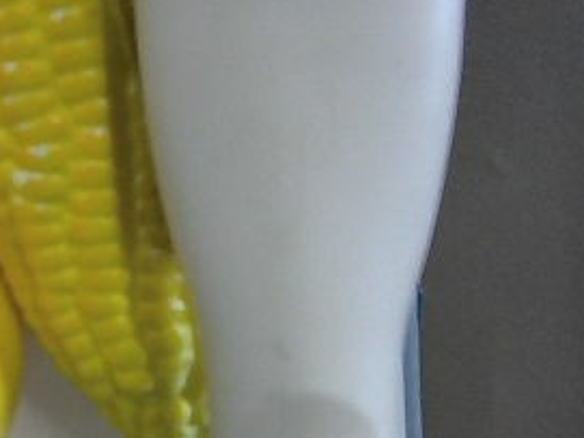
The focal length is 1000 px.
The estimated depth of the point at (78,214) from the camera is 132 mm.
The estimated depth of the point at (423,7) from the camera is 111 mm.
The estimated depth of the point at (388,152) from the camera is 113 mm.
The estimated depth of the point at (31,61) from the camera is 127 mm.
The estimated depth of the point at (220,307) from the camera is 116 mm.
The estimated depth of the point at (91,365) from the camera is 138 mm.
